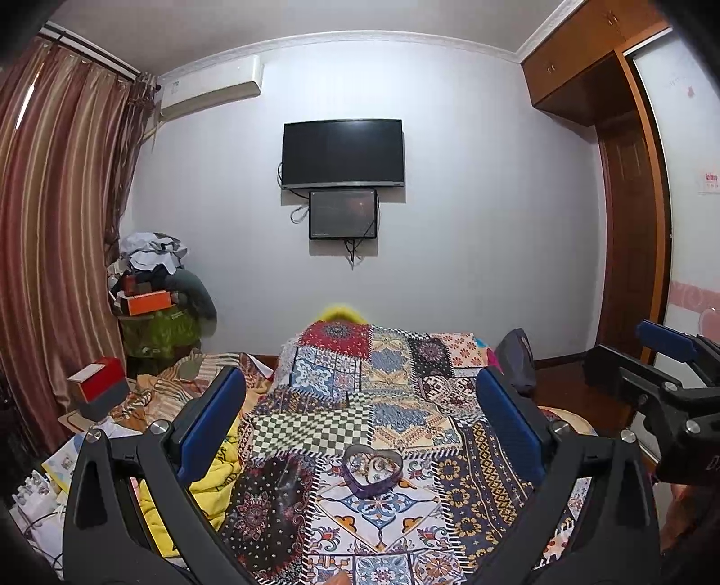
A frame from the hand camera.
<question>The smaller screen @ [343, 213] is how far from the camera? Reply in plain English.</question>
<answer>The smaller screen @ [343, 213] sits 59.7 inches from the camera.</answer>
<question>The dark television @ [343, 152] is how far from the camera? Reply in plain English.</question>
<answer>The dark television @ [343, 152] sits 57.5 inches from the camera.</answer>
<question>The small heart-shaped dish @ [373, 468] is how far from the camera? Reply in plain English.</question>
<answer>The small heart-shaped dish @ [373, 468] sits 14.7 inches from the camera.</answer>
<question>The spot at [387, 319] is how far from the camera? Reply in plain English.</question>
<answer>The spot at [387, 319] sits 67.0 inches from the camera.</answer>
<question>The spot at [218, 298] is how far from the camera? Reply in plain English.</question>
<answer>The spot at [218, 298] sits 65.9 inches from the camera.</answer>
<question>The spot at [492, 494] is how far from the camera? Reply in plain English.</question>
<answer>The spot at [492, 494] sits 12.4 inches from the camera.</answer>
